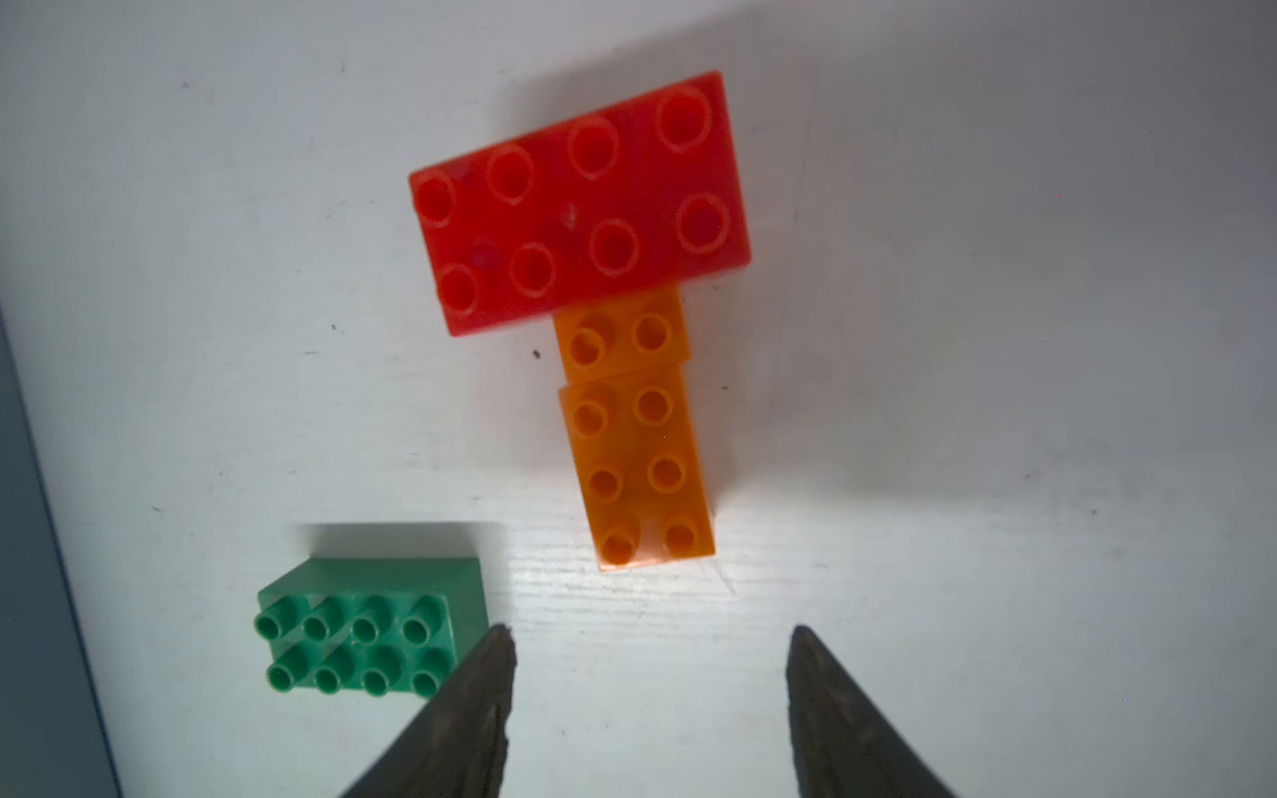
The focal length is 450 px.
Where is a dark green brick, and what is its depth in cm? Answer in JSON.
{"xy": [374, 627], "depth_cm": 12.9}
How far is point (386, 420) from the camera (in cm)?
14.2
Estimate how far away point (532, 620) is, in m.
0.15
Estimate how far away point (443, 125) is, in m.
0.12
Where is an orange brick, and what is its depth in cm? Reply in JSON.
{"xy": [627, 419], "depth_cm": 11.1}
